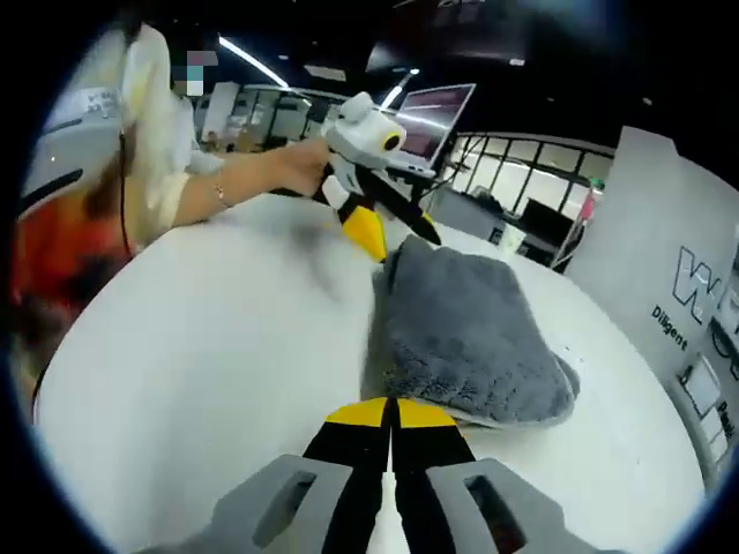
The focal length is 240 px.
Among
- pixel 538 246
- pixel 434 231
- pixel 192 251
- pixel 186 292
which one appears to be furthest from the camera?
pixel 538 246

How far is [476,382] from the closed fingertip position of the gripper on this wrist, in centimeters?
5.3

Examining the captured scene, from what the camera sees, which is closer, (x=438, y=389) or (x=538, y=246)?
(x=438, y=389)

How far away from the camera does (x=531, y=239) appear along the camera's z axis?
2110 millimetres

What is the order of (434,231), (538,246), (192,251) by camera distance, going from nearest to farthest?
1. (192,251)
2. (434,231)
3. (538,246)

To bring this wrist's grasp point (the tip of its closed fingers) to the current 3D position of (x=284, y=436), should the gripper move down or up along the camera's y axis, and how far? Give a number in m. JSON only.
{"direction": "down", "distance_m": 0.028}

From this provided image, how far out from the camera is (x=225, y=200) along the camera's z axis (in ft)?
0.858

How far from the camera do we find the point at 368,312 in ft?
0.764

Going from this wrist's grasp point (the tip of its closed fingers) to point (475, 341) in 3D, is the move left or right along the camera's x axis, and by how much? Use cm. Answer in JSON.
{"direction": "right", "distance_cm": 5.9}

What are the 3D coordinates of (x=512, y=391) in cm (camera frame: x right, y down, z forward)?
(8.9, 7.2, 14.1)

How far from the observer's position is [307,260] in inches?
10.93

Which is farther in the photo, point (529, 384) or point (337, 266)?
point (337, 266)

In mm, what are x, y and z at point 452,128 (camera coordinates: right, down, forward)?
(148, -344, 431)

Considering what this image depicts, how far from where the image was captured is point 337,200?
8.02 inches

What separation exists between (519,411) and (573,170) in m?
4.200

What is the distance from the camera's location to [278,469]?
1.99 inches

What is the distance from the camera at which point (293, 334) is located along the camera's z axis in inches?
7.01

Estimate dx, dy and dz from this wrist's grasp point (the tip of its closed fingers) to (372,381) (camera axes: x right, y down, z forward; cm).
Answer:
(-1.9, 1.1, 3.7)

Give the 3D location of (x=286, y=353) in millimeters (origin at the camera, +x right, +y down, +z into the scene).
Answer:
(-69, 47, 161)

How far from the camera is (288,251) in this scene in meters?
0.281

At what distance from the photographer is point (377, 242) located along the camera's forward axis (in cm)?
18.8

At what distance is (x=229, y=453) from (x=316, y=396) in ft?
0.225

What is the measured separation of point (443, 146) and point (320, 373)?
1.642 ft

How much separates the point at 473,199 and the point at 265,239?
2589 mm

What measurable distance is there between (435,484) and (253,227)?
13.90 inches

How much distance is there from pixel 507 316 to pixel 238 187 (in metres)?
0.348

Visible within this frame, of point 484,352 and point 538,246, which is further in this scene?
point 538,246
